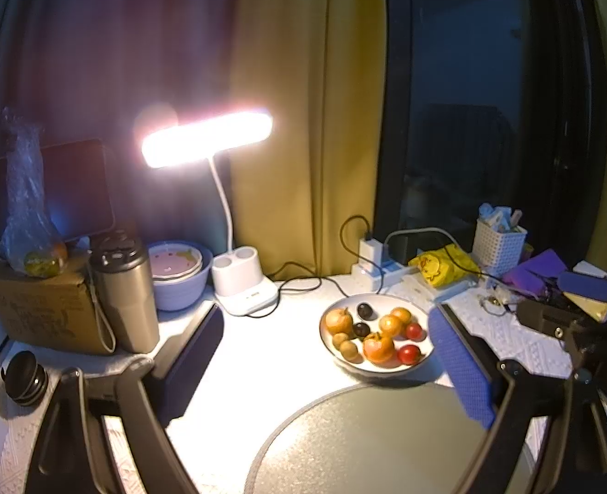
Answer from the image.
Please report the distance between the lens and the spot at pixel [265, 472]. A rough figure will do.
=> 0.22 m
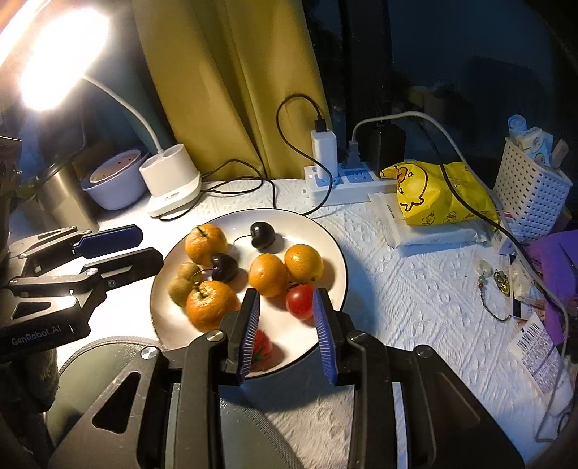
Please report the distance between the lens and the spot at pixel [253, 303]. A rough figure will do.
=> 0.11 m
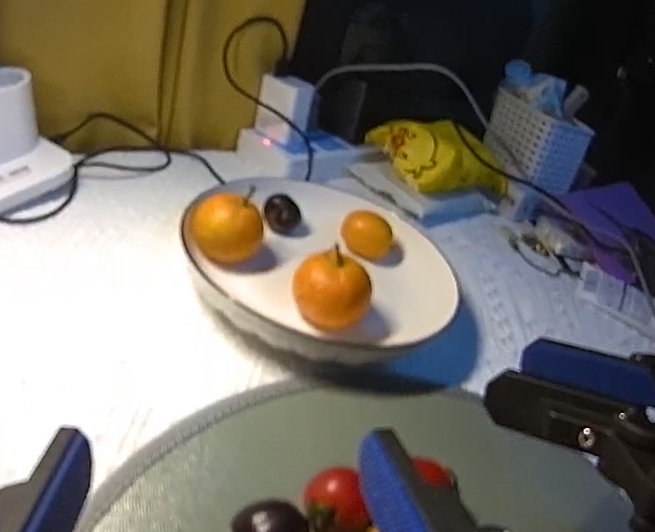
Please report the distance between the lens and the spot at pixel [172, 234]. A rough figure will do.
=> 0.33 m
